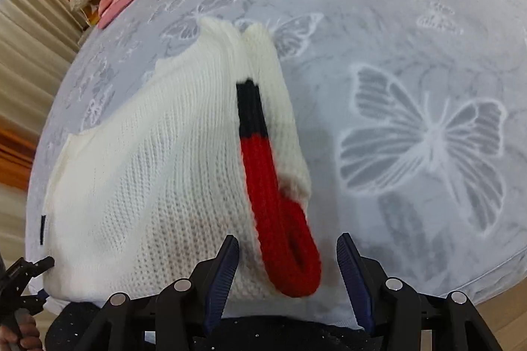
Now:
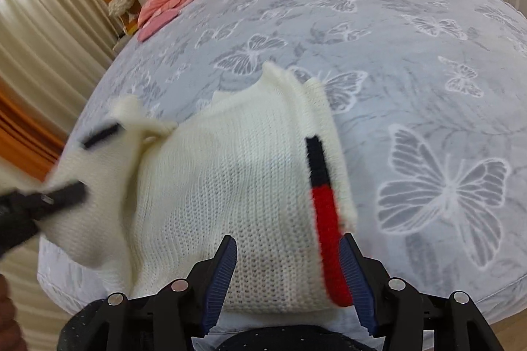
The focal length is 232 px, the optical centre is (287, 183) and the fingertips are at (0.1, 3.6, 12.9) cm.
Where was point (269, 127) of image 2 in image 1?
[203, 83]
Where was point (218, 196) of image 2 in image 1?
[149, 169]
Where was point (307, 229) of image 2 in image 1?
[238, 195]
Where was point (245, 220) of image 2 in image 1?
[174, 193]
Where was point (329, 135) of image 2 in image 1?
[270, 80]
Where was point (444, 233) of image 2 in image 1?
[430, 190]
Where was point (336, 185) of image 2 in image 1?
[275, 136]
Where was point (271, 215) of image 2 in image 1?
[200, 183]
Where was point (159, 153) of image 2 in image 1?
[100, 136]
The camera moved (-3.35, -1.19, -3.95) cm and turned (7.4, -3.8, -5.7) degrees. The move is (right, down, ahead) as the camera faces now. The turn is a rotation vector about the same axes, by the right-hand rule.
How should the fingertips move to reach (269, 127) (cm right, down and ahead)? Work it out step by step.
Match in image 1: (203, 83)
Lens distortion: too large to triangulate
Estimated depth ≈ 22.0 cm
Right of the camera = (x − centre x) × depth / focal length = (269 − 287) × 22.0 / 232 = -1.7 cm
Down from the camera = (y − centre y) × depth / focal length = (127 − 183) × 22.0 / 232 = -5.3 cm
Offset = (right, down, depth) − fingertips = (-1.7, -5.3, 22.0) − (0.1, 3.6, 12.9) = (-1.8, -8.9, 9.1) cm
Would the fingertips close on that exact spot? no
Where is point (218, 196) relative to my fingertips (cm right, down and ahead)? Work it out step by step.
Match in image 1: (149, 169)
Lens distortion: too large to triangulate
Estimated depth ≈ 20.6 cm
Right of the camera ≈ -6.4 cm
Down from the camera ≈ 1.2 cm
Offset = (right, down, depth) − fingertips = (-6.4, 1.2, 20.6) − (0.1, 3.6, 12.9) = (-6.5, -2.4, 7.7) cm
Would the fingertips close on that exact spot? no
